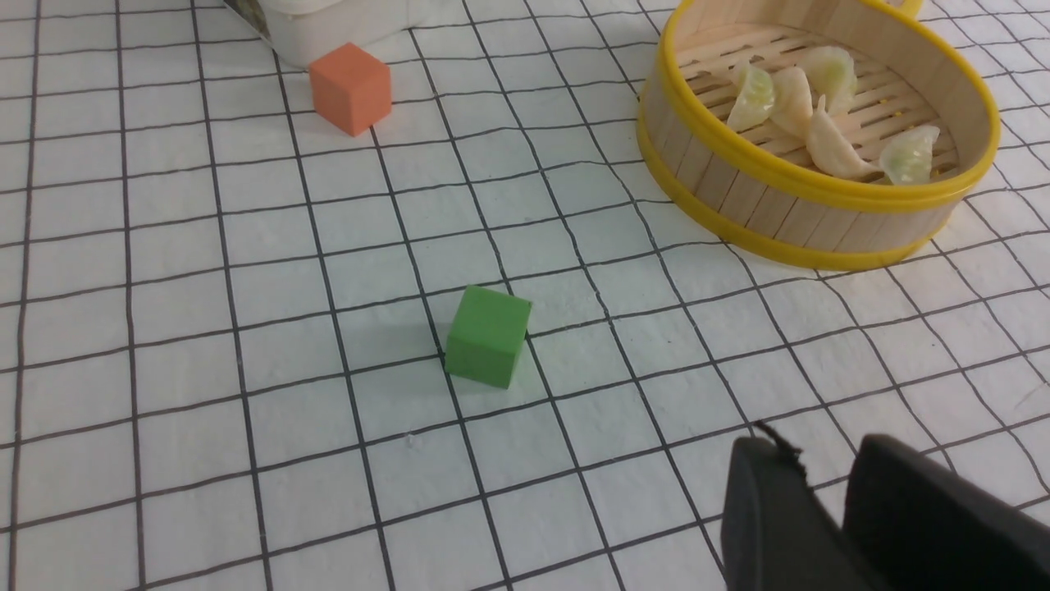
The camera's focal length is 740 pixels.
Prompt: Would the green cube go between two walls 0.02 metres apart? Write 1 for yes and 0 for no.
Response: 0

Prompt: Tell me the distance from the viewpoint to the green cube. In m, please.
Response: 0.353 metres.

